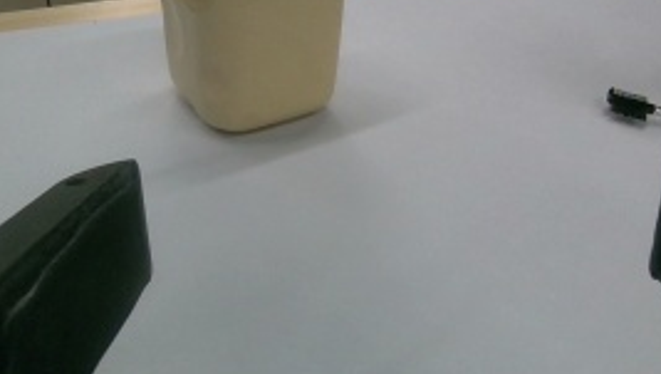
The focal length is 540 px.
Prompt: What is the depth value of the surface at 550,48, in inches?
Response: 16.9 inches

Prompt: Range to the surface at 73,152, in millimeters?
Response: 282 millimeters

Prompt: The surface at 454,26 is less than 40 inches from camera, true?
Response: yep

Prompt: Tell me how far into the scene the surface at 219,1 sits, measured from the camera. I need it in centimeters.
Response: 24.4 centimeters

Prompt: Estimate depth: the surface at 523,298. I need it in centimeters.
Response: 22.6 centimeters

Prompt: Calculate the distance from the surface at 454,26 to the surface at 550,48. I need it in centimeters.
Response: 8.2 centimeters

